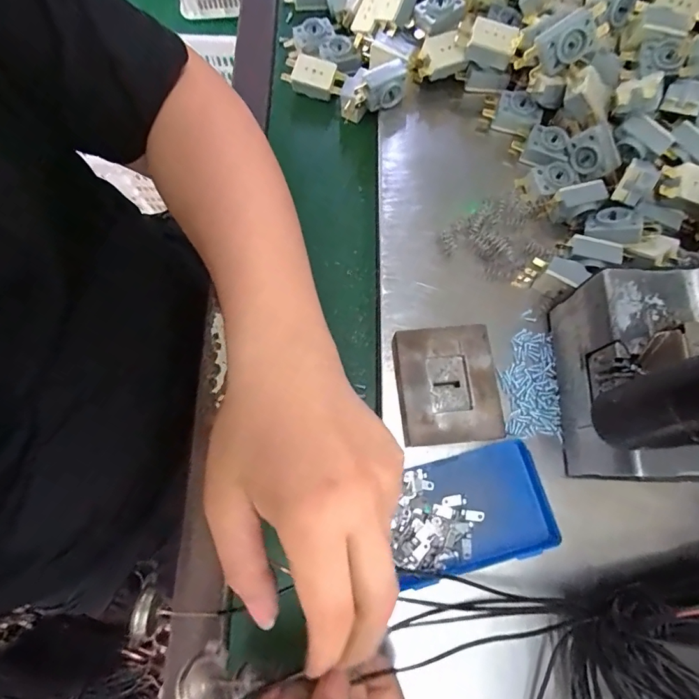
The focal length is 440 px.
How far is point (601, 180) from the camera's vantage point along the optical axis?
1.095ft

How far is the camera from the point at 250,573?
0.635 ft

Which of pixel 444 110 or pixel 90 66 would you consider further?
pixel 444 110

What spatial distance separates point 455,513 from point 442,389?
0.268 ft

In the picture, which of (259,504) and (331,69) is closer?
(259,504)

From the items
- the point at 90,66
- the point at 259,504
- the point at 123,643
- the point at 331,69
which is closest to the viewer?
the point at 259,504

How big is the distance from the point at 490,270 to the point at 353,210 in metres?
0.13

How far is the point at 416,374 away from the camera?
0.966 ft

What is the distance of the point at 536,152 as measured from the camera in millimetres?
354

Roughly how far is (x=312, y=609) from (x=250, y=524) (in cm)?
4.5

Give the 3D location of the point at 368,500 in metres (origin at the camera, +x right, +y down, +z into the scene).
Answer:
(0.008, 0.064, 0.185)

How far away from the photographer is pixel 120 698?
670mm

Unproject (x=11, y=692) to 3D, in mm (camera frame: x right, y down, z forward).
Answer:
(-517, 523, 664)

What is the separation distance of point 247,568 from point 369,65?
15.97 inches

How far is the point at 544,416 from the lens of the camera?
308 mm

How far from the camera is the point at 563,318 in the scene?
30.1 centimetres

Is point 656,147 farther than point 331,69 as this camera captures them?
No

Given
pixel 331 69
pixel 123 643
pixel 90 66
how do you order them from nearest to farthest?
1. pixel 90 66
2. pixel 331 69
3. pixel 123 643

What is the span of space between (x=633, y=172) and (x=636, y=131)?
47mm

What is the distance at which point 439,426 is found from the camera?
281 mm

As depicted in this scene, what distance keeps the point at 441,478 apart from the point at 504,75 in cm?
33.3

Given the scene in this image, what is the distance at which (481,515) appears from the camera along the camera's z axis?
290 millimetres

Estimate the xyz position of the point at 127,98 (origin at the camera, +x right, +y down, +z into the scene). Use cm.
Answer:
(-13.1, -14.9, 25.8)
